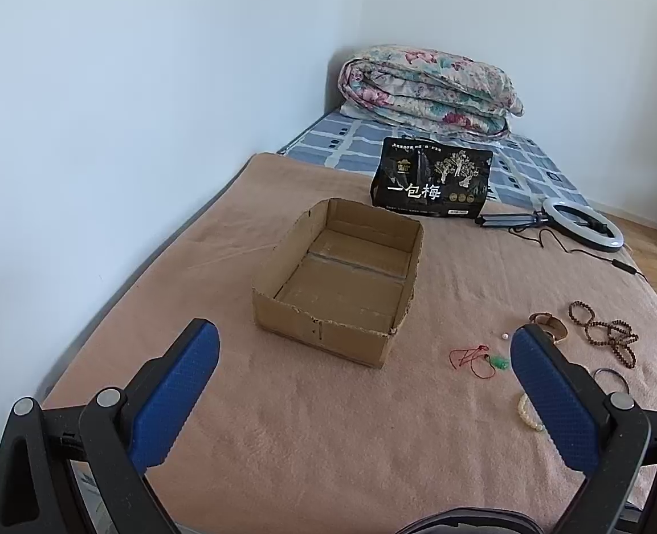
the spot at [496, 154] camera range	47.0 inches
more remote of the spot at [512, 487] and the spot at [383, 60]	the spot at [383, 60]
the spot at [107, 19] distance to camera	10.5 inches
the spot at [418, 204] camera range	26.9 inches
